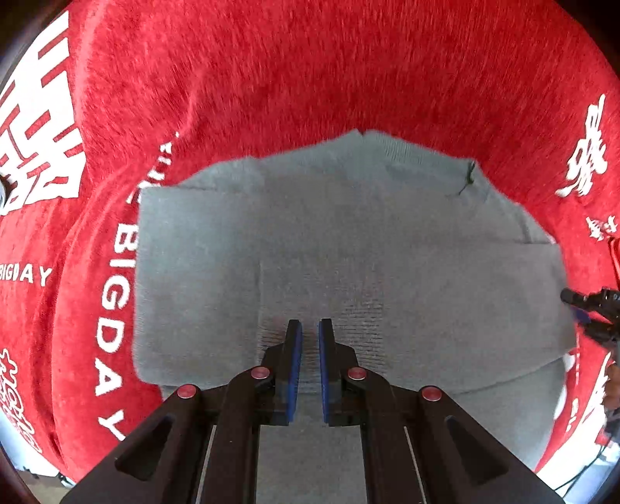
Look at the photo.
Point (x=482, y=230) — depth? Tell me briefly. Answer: Looks like 19 centimetres.
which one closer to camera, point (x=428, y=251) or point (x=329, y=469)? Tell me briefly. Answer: Point (x=329, y=469) is nearer.
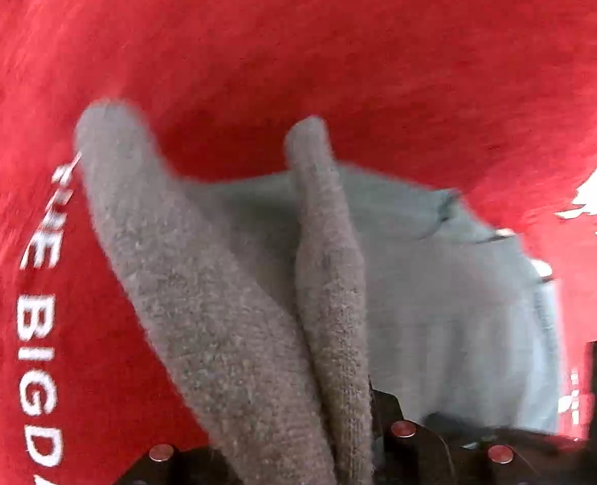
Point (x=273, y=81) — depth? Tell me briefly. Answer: Looks like 16 centimetres.
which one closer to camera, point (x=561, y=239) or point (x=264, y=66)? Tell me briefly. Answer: Point (x=264, y=66) is nearer.
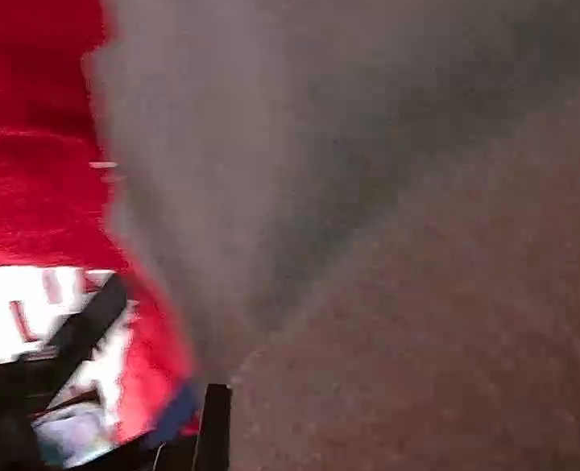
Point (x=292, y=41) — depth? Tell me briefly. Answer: Looks like 12 centimetres.
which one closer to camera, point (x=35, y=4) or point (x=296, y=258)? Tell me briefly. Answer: Point (x=296, y=258) is nearer.
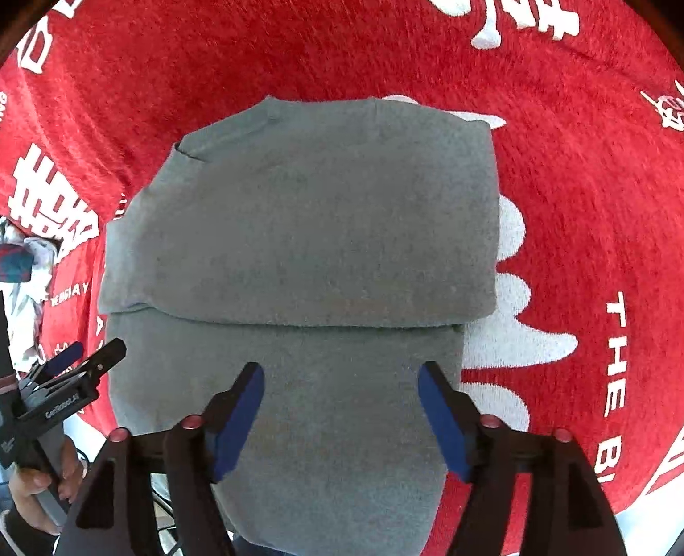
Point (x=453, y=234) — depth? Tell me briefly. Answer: Looks like 17 centimetres.
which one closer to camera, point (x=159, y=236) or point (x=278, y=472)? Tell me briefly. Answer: Point (x=278, y=472) is nearer.
